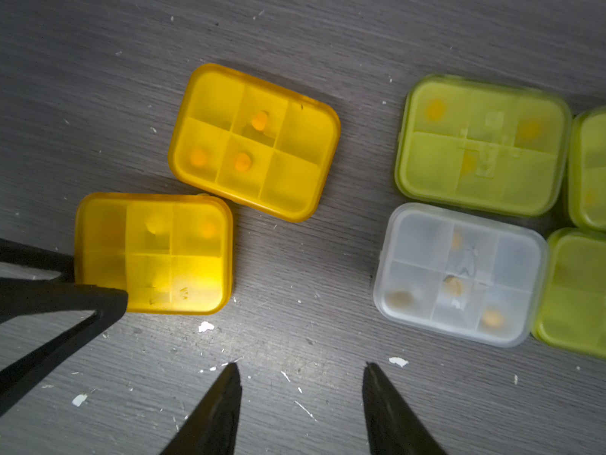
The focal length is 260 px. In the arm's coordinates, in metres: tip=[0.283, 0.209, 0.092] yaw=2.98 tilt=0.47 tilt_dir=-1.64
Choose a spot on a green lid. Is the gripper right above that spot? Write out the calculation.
Green lid: pixel (482, 139)
Where the gripper would land: (317, 308)
Gap right in the image ≈ 0.095 m
Gap up in the image ≈ 0.100 m
Image right, in the arm's axes = (cos(yaw), sin(yaw)) = (cos(2.98), sin(2.98)) = (-0.987, 0.161)
Image up, in the arm's axes = (-sin(yaw), cos(yaw)) = (-0.161, -0.987)
Move = gap right * image right + gap up * image up = 0.095 * (-0.987, 0.161) + 0.100 * (-0.161, -0.987) = (-0.110, -0.083) m
Goal = tip + move = (0.283, 0.209) + (-0.110, -0.083) = (0.173, 0.126) m
Length of the move = sqrt((-0.110)^2 + (-0.083)^2) = 0.138 m
Lined up (within 0.02 m)? 0.138 >= 0.02, so no
